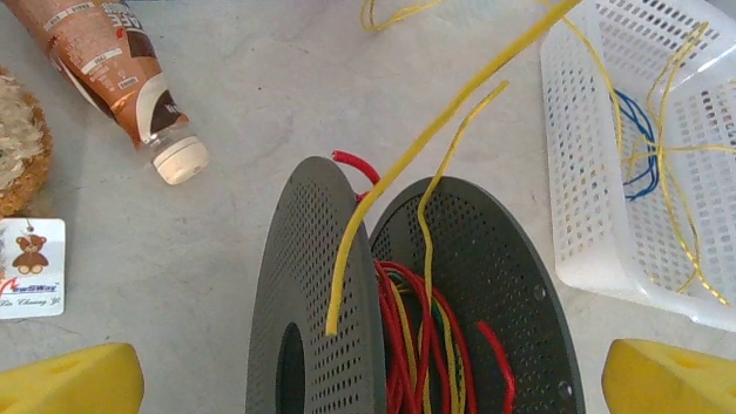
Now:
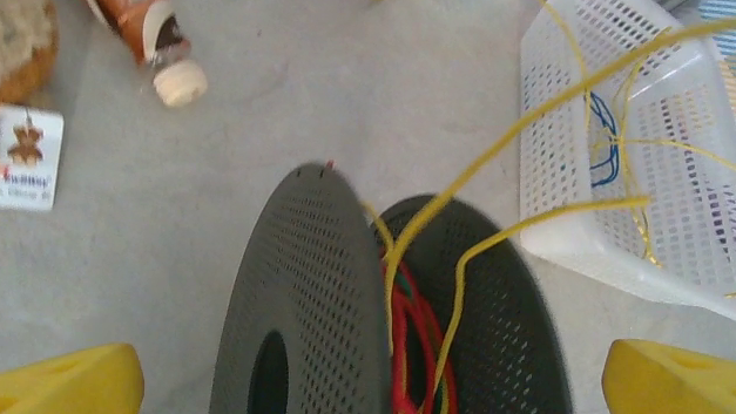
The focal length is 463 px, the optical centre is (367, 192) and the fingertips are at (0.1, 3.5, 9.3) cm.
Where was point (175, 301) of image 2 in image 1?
[196, 393]
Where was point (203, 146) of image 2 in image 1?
[212, 220]
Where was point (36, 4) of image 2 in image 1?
[20, 118]
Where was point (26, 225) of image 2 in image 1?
[39, 333]
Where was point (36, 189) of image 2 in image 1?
[45, 295]
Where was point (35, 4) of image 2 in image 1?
[19, 119]
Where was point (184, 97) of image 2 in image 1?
[187, 175]
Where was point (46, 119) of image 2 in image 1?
[47, 225]
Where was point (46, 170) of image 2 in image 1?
[53, 275]
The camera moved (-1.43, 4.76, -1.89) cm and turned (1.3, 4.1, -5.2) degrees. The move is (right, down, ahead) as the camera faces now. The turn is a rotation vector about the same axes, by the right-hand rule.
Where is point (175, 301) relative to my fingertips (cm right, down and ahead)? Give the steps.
Same point in image 1: (196, 393)
Lens distortion: small
Without the rotation = (196, 393) rotated by (-1.3, -4.1, 5.2) degrees = (136, 394)
Disparity in y = 394 - 301 = 93 px
Pixels from centre = 394 - 192 = 202 px
Depth = (focal length × move down - pixels from centre × move ahead) / disparity = (463 × 4.76 - 202 × (-1.89)) / 93 = (2203.88 - (-381.78)) / 93 = 2585.66 / 93 = 27.8 cm
Right of the camera = (x - centre x) × depth / focal length = (175 - 367) × 27.8 / 463 = -11.5 cm
Down from the camera = (y - centre y) × depth / focal length = (301 - 192) × 27.8 / 463 = 6.5 cm
Offset = (right, down, depth) - fingertips = (-11.5, 6.5, 27.8) - (0.1, 3.5, 9.3) = (-11.6, 3.0, 18.5) cm
Would closing now pinch that exact spot? no
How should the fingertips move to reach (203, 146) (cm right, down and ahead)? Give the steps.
Same point in image 1: (212, 220)
Lens distortion: small
Without the rotation = (212, 220) rotated by (-1.3, -4.1, 5.2) degrees = (172, 215)
Disparity in y = 215 - 146 = 69 px
Pixels from centre = 215 - 192 = 23 px
Depth = (focal length × move down - pixels from centre × move ahead) / disparity = (463 × 4.76 - 23 × (-1.89)) / 69 = (2203.88 - (-43.47)) / 69 = 2247.35 / 69 = 32.6 cm
Right of the camera = (x - centre x) × depth / focal length = (203 - 367) × 32.6 / 463 = -11.5 cm
Down from the camera = (y - centre y) × depth / focal length = (146 - 192) × 32.6 / 463 = -3.2 cm
Offset = (right, down, depth) - fingertips = (-11.5, -3.2, 32.6) - (0.1, 3.5, 9.3) = (-11.6, -6.7, 23.3) cm
Would closing now pinch that exact spot? no
